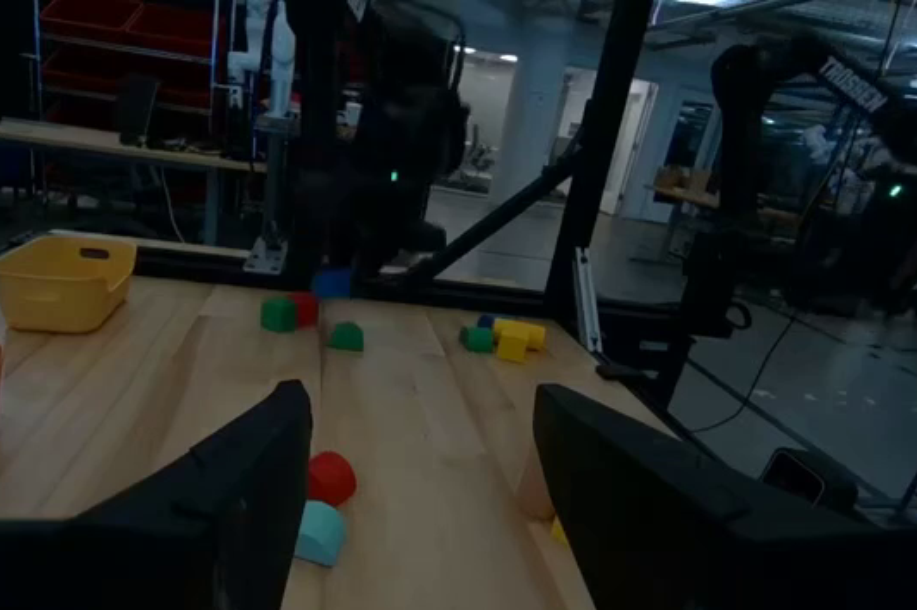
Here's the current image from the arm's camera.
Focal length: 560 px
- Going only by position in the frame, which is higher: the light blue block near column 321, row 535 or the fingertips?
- the fingertips
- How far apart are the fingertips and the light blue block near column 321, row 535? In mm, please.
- 235 mm
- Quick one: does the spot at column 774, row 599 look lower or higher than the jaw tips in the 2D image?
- lower
